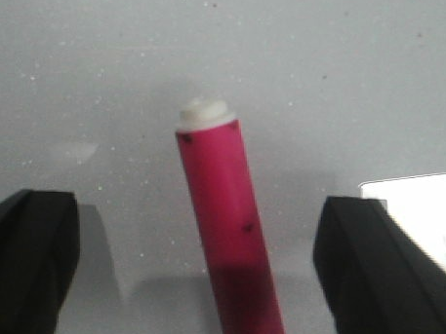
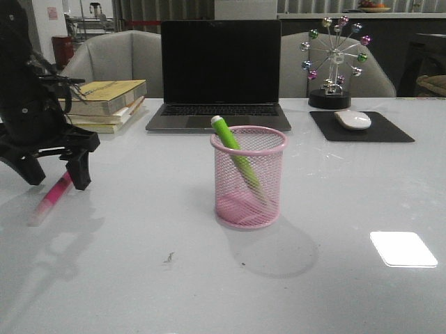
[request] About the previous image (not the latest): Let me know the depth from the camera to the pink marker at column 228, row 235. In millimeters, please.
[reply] About 119 mm from the camera.
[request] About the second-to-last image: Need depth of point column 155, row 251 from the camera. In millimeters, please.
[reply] Roughly 133 mm from the viewpoint.
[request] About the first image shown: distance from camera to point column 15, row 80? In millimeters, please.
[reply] It's roughly 122 mm from the lens.
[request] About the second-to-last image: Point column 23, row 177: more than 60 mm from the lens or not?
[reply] yes
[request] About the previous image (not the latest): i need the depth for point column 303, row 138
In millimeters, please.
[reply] Around 129 mm.
